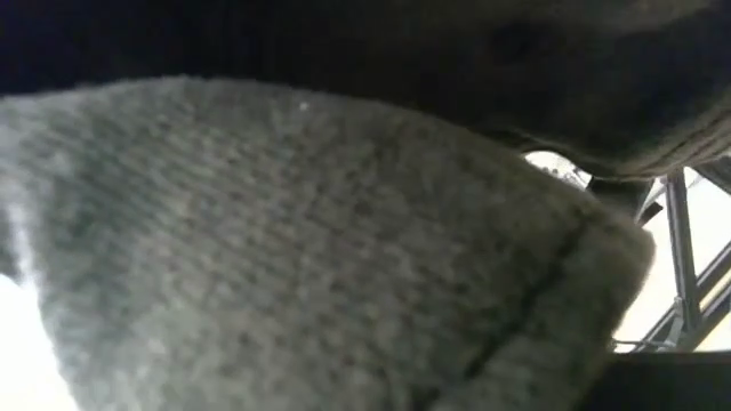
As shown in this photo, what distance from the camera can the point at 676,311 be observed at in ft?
2.10

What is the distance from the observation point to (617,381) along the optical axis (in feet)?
0.11

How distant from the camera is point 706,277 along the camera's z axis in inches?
24.77

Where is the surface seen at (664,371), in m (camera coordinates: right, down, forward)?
(0.027, 0.015, 0.034)

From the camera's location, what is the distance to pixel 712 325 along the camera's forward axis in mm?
590

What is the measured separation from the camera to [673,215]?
1.986 ft

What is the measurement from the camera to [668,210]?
612mm

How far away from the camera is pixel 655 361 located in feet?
0.11

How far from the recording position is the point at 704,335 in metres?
0.59

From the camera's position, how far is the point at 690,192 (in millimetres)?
602
